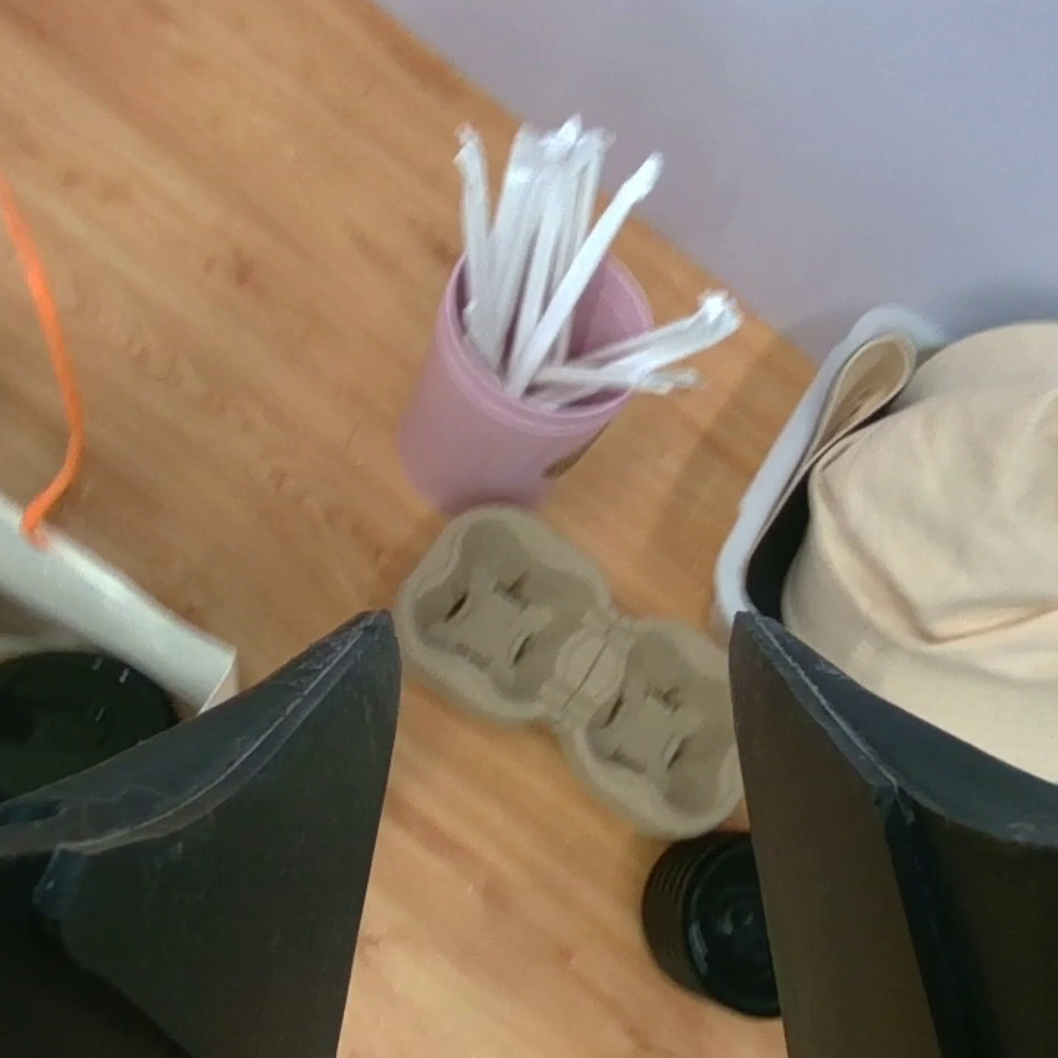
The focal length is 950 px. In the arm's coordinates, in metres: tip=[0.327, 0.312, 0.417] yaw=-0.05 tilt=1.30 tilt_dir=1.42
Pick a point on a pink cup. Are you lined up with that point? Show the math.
Pink cup: pixel (498, 419)
Spot straight below the gripper: (323, 840)
Gap right in the image ≈ 0.054 m
Gap up in the image ≈ 0.187 m
Image right, in the arm's axes = (cos(yaw), sin(yaw)) = (cos(-0.05), sin(-0.05)) = (0.999, -0.050)
Image up, in the arm's axes = (-sin(yaw), cos(yaw)) = (0.050, 0.999)
Move = gap right × image right + gap up × image up = 0.054 × (0.999, -0.050) + 0.187 × (0.050, 0.999) = (0.063, 0.184) m
Goal = tip + move = (0.327, 0.312) + (0.063, 0.184) = (0.390, 0.496) m
Distance to move = √(0.063² + 0.184²) = 0.194 m
Lined up (within 0.02 m)? 0.194 ≥ 0.02, so no
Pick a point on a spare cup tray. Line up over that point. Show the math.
Spare cup tray: pixel (575, 673)
Spot straight below the gripper: (323, 840)
Gap right in the image ≈ 0.117 m
Gap up in the image ≈ 0.082 m
Image right, in the arm's axes = (cos(yaw), sin(yaw)) = (cos(-0.05), sin(-0.05)) = (0.999, -0.050)
Image up, in the arm's axes = (-sin(yaw), cos(yaw)) = (0.050, 0.999)
Move = gap right × image right + gap up × image up = 0.117 × (0.999, -0.050) + 0.082 × (0.050, 0.999) = (0.121, 0.076) m
Goal = tip + move = (0.327, 0.312) + (0.121, 0.076) = (0.448, 0.388) m
Distance to move = √(0.121² + 0.076²) = 0.143 m
Lined up before the move (within 0.02 m)? 0.143 ≥ 0.02, so no
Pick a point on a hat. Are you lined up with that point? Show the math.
Hat: pixel (1029, 531)
Spot straight below the gripper: (323, 840)
Gap right in the image ≈ 0.303 m
Gap up in the image ≈ 0.132 m
Image right, in the arm's axes = (cos(yaw), sin(yaw)) = (cos(-0.05), sin(-0.05)) = (0.999, -0.050)
Image up, in the arm's axes = (-sin(yaw), cos(yaw)) = (0.050, 0.999)
Move = gap right × image right + gap up × image up = 0.303 × (0.999, -0.050) + 0.132 × (0.050, 0.999) = (0.309, 0.117) m
Goal = tip + move = (0.327, 0.312) + (0.309, 0.117) = (0.636, 0.429) m
Distance to move = √(0.309² + 0.117²) = 0.330 m
Lined up (within 0.02 m)? 0.330 ≥ 0.02, so no
